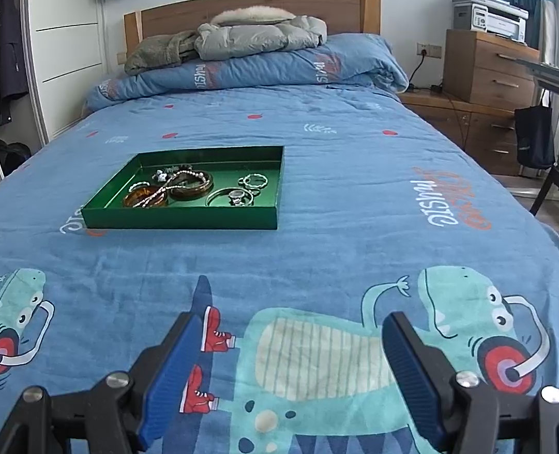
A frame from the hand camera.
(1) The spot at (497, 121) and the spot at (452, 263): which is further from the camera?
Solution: The spot at (497, 121).
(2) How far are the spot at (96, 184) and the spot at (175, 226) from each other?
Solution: 28.7 cm.
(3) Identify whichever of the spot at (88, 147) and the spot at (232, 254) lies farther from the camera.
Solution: The spot at (88, 147).
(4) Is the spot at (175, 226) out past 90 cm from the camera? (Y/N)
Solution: N.
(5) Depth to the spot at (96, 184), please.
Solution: 56.4 cm.
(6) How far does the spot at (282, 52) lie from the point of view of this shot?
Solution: 129.0 cm.
